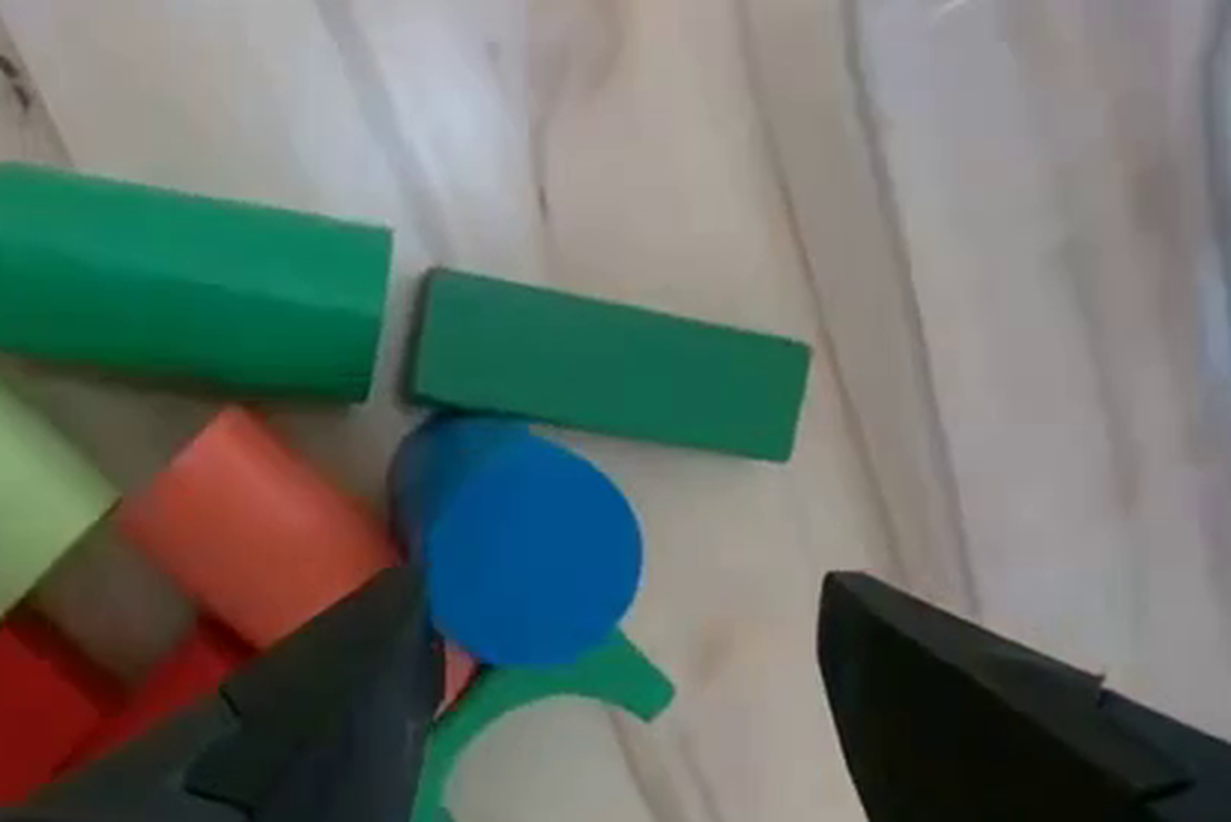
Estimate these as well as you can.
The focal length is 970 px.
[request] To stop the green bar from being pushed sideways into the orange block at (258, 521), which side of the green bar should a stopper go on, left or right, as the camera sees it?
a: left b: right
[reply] a: left
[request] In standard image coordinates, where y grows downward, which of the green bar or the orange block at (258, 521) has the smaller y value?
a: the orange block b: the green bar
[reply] b: the green bar
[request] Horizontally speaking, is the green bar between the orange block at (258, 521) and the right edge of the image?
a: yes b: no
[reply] a: yes
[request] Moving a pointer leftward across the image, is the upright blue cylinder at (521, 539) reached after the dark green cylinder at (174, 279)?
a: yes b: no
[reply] b: no
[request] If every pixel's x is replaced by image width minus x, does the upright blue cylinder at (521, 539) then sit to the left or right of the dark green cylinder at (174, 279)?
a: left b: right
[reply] a: left
